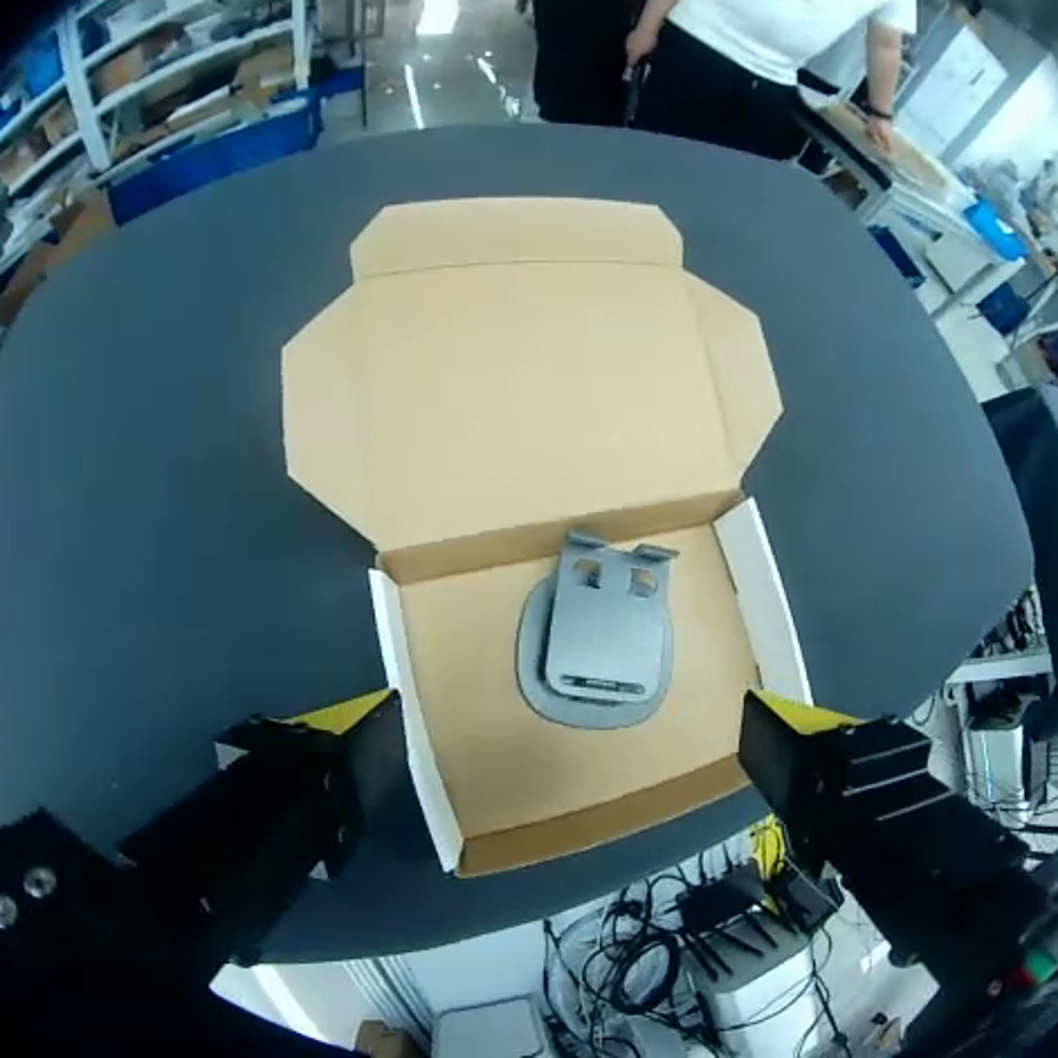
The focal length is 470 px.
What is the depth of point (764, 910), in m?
0.764
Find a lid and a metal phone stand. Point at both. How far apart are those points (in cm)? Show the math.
Lid: at (517, 380), depth ≈ 22.5 cm
Metal phone stand: at (596, 634), depth ≈ 23.7 cm
Difference in the image plane ≈ 13.3 cm
Depth difference = 23.7 − 22.5 = 1.2 cm
Straight-line distance = √(difference in the image plane² + depth difference²) = √(13.3² + 1.2²) = 13.4 cm
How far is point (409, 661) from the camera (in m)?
0.225
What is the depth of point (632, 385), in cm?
24.2
